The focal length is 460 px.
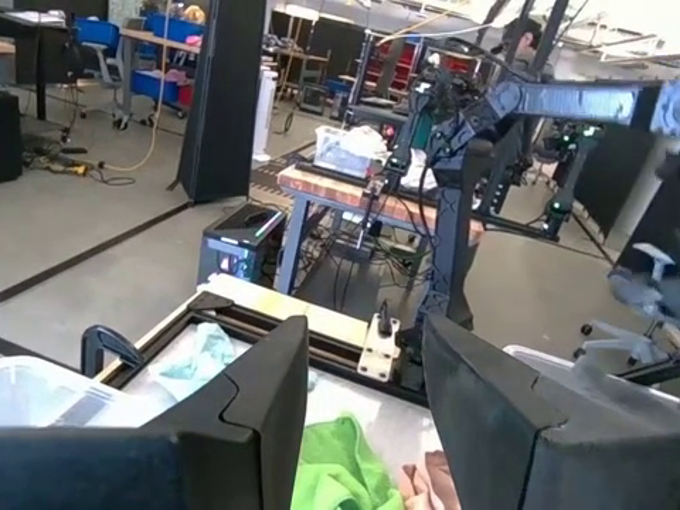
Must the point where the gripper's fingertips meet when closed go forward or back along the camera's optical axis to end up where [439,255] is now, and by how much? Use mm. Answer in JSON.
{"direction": "forward", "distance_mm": 536}

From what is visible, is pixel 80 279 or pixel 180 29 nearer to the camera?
pixel 80 279

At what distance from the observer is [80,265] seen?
2.39m

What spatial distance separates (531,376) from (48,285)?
2.56 metres

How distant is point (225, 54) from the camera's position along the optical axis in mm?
3131

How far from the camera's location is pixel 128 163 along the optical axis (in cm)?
398.0

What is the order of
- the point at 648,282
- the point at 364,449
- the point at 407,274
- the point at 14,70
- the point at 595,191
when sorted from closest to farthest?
the point at 648,282 → the point at 364,449 → the point at 407,274 → the point at 14,70 → the point at 595,191

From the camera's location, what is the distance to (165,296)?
7.657 feet

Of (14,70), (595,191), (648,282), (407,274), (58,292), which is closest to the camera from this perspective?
(648,282)

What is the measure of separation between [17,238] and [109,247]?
1.560 ft

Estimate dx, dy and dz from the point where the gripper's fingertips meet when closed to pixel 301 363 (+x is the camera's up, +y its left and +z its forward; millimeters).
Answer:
(0, 15, -24)

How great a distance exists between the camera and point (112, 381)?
0.58 metres

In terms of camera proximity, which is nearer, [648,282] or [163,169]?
[648,282]

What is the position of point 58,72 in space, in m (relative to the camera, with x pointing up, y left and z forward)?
(1.650, 2.551, 4.072)

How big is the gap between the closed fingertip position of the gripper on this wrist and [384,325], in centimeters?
73.5

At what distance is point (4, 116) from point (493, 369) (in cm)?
374.5

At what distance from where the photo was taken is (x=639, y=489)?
0.04 m

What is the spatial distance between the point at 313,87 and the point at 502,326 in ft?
11.53

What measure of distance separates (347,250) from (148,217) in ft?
4.68

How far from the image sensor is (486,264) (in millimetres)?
3561

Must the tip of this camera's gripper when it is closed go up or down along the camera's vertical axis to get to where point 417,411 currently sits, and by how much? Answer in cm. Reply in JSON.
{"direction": "down", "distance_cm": 21.4}

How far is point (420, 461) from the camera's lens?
0.60 meters

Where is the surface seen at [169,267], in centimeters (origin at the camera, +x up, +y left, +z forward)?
(-7.0, 98.0, 260.4)

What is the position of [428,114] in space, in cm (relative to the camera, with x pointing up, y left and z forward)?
(57.3, -35.9, 188.1)

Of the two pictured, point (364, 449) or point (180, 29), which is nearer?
point (364, 449)

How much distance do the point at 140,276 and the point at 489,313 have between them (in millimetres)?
2051

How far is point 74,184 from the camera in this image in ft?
10.89
